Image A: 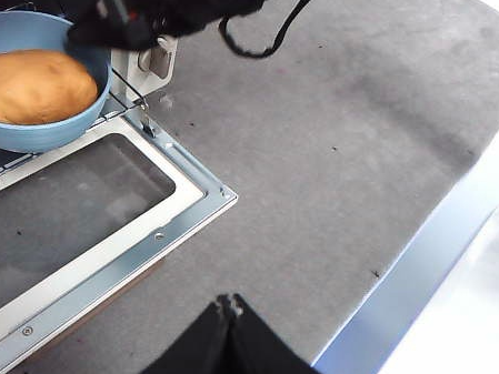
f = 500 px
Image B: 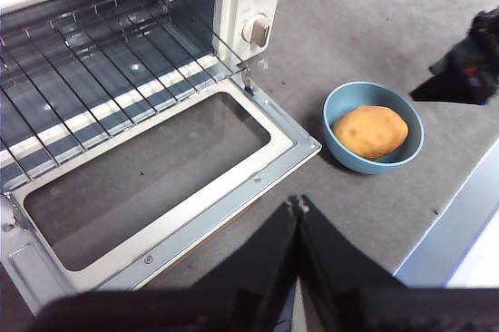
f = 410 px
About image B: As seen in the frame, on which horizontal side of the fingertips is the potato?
Right.
